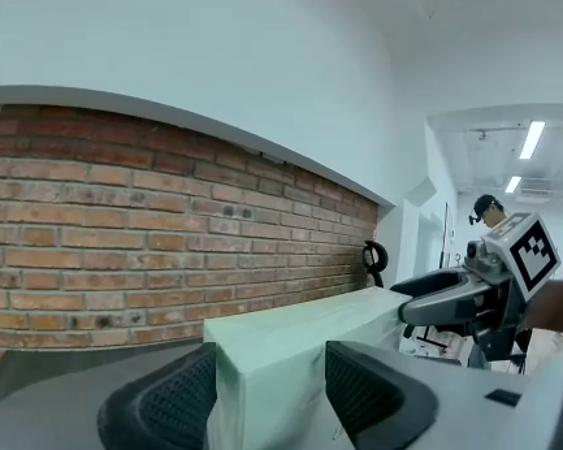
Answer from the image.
Between the box at (x=294, y=357) and the surface at (x=230, y=272), the greater distance from the camera belongs to the surface at (x=230, y=272).
The range from the camera to the surface at (x=200, y=104) is 456 millimetres.
The range from the camera to the surface at (x=222, y=155) is 642 millimetres.
The depth at the surface at (x=177, y=115) is 451 millimetres.
A straight line from the box at (x=294, y=357) to the surface at (x=177, y=115) would be 584 millimetres long.
